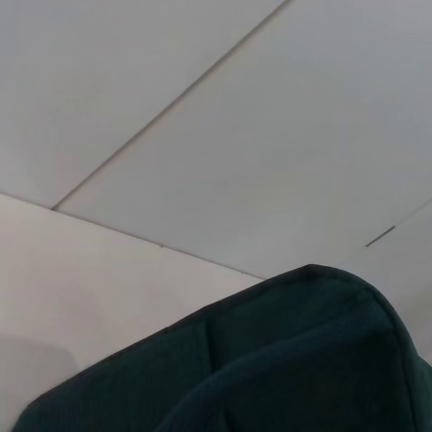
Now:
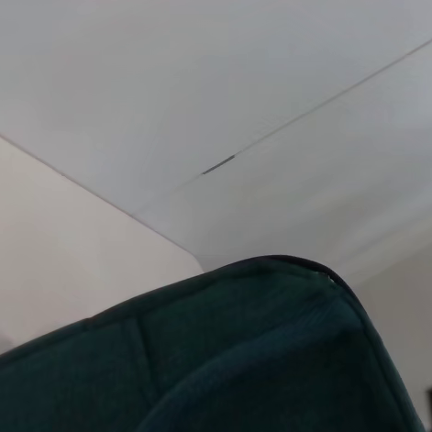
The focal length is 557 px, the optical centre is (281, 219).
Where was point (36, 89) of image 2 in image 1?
[217, 215]
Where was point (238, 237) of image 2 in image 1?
[405, 291]
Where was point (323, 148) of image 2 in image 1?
out of view
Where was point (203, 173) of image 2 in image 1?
[365, 246]
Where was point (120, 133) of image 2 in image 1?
[288, 231]
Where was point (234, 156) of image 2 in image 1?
[394, 226]
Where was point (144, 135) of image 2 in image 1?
[309, 228]
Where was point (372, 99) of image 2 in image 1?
out of view
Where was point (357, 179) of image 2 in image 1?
out of view
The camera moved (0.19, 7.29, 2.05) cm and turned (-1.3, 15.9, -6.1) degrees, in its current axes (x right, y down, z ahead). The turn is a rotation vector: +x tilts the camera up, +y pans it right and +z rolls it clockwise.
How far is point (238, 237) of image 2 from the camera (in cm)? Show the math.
Same point in image 1: (405, 291)
Lens distortion: small
With the camera's turn undone = (405, 291) rotated by (1.3, -15.9, 6.1) degrees = (241, 281)
Disparity in y = 281 − 237 = 44 px
Pixels from centre = 281 − 219 = 62 px
Depth = (focal length × move down − pixels from centre × move ahead) ÷ disparity = (557 × 7.29 − 62 × 2.05) ÷ 44 = (4060.53 − 127.1) ÷ 44 = 3933.43 ÷ 44 = 89.4 cm
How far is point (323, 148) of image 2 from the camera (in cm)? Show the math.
Same point in image 1: out of view, so can't triangulate
Depth ≈ 75.2 cm
